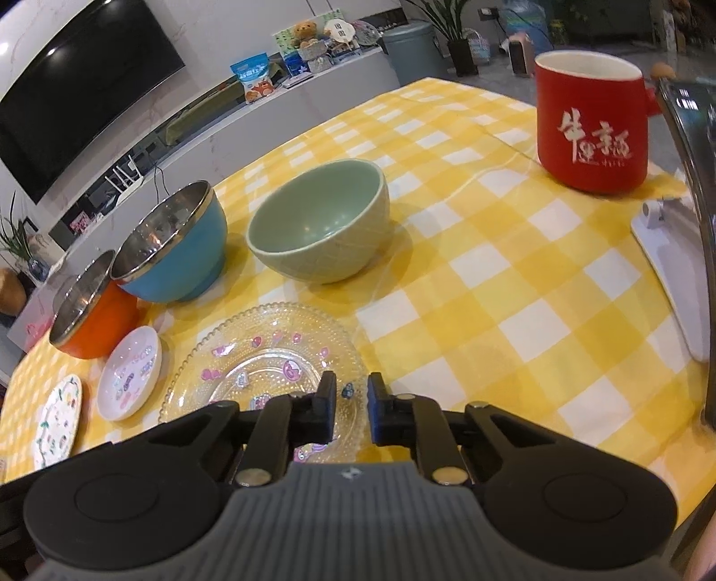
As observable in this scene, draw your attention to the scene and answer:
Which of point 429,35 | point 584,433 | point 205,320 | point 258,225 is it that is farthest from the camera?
point 429,35

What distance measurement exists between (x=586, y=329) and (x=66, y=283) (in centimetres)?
170.8

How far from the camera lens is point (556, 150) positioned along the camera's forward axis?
0.18m

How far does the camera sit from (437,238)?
0.21 meters

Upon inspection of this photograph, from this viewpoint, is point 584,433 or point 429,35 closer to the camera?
point 584,433

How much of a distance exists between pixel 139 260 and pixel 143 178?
150.0 centimetres

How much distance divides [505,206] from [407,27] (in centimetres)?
144.5

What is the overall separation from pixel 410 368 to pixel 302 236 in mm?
129

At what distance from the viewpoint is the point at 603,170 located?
157 millimetres

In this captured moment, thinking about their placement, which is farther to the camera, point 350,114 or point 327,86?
point 327,86

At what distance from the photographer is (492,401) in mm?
139

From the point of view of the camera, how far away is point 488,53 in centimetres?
146.2

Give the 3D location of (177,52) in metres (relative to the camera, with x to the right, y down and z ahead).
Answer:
(-0.861, -1.224, 1.130)

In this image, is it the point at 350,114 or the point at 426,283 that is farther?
the point at 350,114

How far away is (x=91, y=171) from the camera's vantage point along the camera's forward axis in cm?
133.1

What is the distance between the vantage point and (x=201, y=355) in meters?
0.21

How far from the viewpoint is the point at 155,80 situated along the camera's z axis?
1.13 metres

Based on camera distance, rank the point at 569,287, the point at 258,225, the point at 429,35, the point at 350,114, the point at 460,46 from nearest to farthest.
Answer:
the point at 569,287 → the point at 258,225 → the point at 350,114 → the point at 429,35 → the point at 460,46

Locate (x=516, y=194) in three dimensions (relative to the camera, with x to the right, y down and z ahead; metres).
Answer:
(0.118, -0.078, 0.212)

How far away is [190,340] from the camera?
9.81 inches

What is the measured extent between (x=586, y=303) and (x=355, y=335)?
13.2 cm

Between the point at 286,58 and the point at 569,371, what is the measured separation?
1.80m

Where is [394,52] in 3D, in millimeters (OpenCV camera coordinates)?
(182, -1094, 1165)
